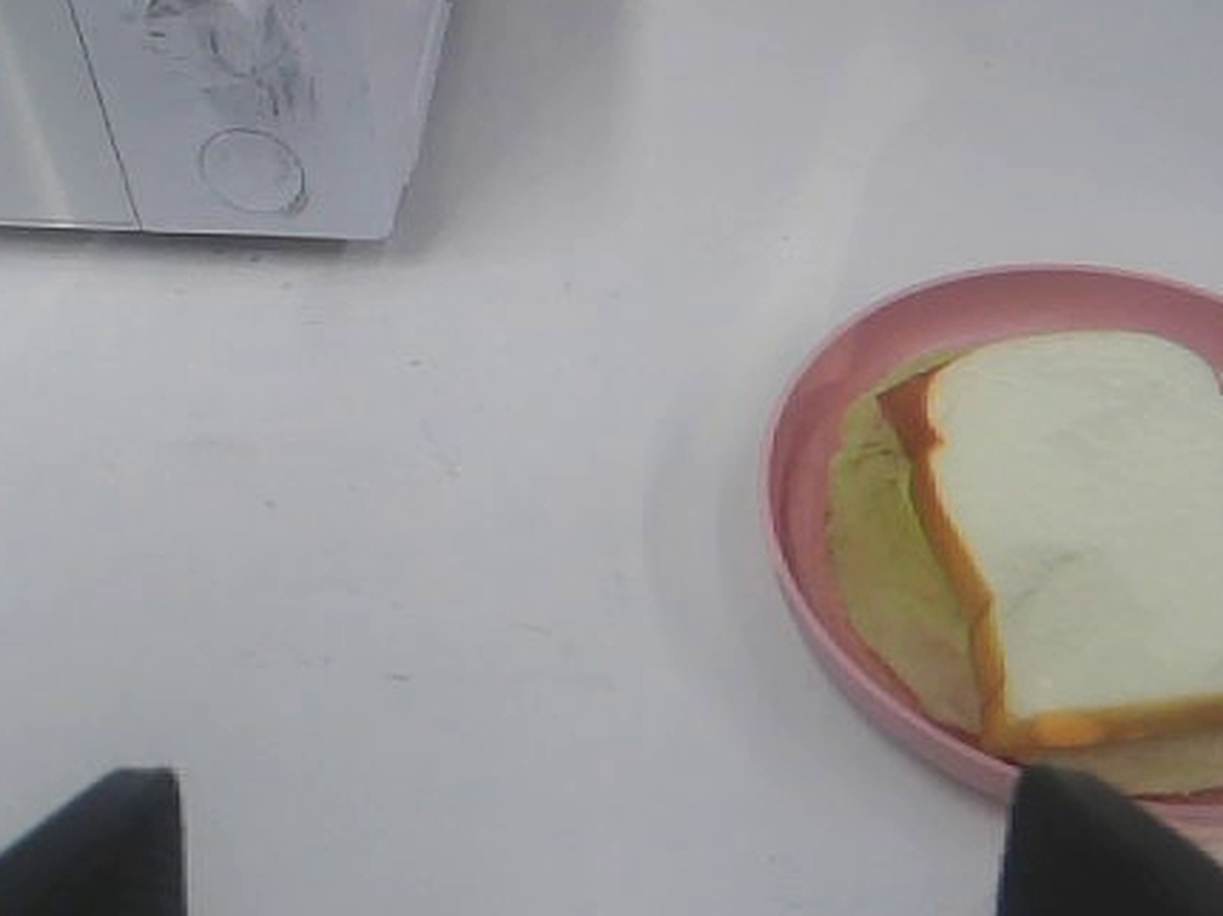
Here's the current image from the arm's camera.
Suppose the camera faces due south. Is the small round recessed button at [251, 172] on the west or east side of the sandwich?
East

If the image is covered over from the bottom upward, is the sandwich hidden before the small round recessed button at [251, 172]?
Yes

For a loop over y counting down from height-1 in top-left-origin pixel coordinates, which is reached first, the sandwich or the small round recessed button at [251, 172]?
The sandwich

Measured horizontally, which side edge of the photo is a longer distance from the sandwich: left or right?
Left

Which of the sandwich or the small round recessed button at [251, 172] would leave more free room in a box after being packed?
The small round recessed button

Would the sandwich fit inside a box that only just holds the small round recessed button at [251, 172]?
No

